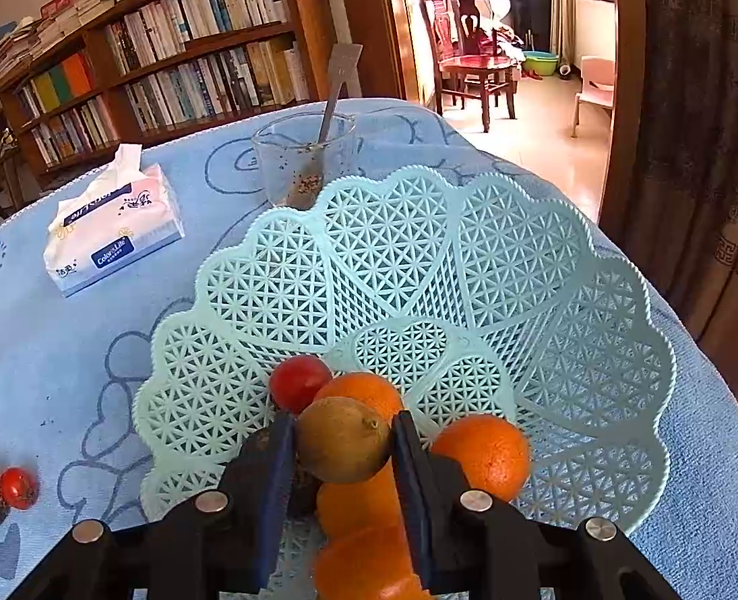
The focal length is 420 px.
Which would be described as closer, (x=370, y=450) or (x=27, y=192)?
(x=370, y=450)

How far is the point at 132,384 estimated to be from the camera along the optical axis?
21.9 centimetres

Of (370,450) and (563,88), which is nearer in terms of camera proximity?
(370,450)

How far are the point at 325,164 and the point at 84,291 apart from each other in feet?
0.754

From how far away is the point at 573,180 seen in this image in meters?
1.862

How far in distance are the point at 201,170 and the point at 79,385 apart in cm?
26.3

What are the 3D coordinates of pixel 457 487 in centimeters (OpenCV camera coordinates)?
(2.0, 4.0, 8.3)

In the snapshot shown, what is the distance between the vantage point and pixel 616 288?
0.150 m

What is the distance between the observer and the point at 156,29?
1.029 metres

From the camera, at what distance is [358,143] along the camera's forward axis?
0.369 m

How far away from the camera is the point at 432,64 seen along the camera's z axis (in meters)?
2.340

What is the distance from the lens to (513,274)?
197mm

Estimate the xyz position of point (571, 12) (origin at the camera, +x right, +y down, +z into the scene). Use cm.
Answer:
(208.2, -288.6, 304.2)

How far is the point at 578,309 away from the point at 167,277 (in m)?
0.272

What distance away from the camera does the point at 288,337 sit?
21.5cm

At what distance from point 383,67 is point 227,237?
1.116m

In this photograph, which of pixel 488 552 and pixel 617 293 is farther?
pixel 617 293

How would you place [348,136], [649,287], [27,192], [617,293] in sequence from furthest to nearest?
[27,192]
[348,136]
[649,287]
[617,293]

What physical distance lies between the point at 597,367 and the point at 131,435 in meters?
0.237

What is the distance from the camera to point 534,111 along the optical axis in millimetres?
2617

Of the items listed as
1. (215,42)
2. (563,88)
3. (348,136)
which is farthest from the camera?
(563,88)

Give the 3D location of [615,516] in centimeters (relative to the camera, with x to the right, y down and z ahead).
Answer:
(8.0, 6.7, 10.1)

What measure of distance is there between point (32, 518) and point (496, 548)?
0.831 ft
